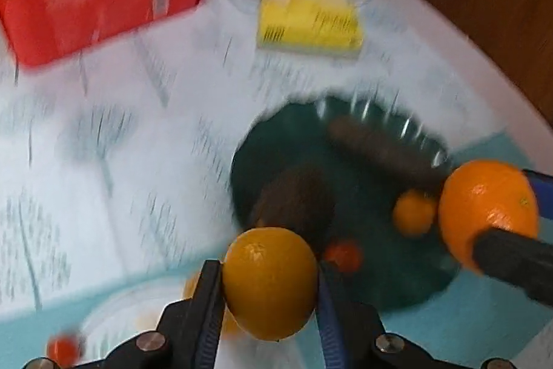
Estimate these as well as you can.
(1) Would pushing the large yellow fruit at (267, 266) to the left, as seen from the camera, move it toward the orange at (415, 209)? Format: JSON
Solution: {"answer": "no"}
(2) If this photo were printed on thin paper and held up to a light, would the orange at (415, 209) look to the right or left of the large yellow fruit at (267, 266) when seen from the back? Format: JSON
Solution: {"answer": "left"}
